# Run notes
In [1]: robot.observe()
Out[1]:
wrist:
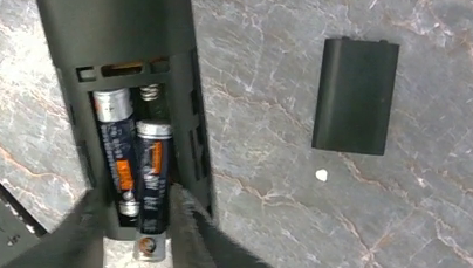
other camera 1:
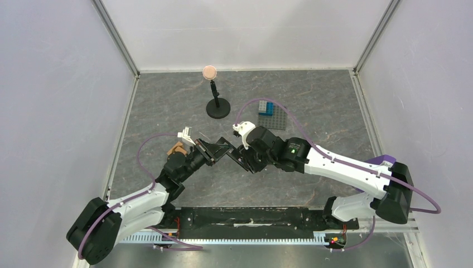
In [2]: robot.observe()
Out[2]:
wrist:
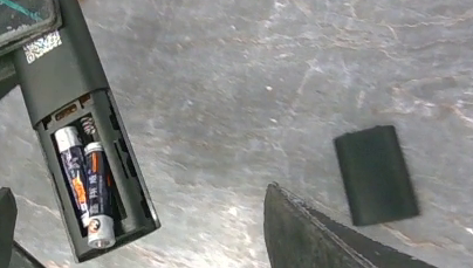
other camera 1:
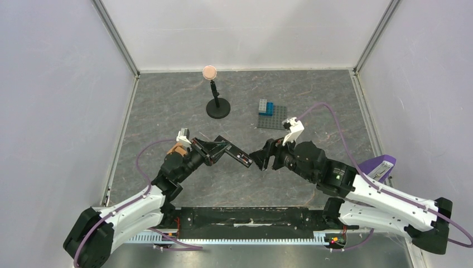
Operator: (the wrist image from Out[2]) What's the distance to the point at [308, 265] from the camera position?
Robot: 11.3 centimetres.
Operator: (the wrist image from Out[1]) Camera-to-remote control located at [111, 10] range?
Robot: 12.0 centimetres.
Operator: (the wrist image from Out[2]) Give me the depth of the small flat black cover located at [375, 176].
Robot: 35.1 centimetres.
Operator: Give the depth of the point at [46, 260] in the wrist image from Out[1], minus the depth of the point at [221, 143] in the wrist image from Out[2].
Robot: -30.9 centimetres.
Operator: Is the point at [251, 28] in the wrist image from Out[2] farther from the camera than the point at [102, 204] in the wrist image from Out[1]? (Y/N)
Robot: Y.
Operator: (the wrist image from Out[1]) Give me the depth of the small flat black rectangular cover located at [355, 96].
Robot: 29.6 centimetres.
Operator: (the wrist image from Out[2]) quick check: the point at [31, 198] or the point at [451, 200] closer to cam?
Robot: The point at [451, 200].
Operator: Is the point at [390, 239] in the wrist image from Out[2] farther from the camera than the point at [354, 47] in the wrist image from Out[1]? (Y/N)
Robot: Y.
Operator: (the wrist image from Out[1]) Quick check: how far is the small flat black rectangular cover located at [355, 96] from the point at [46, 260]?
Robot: 23.6 centimetres.
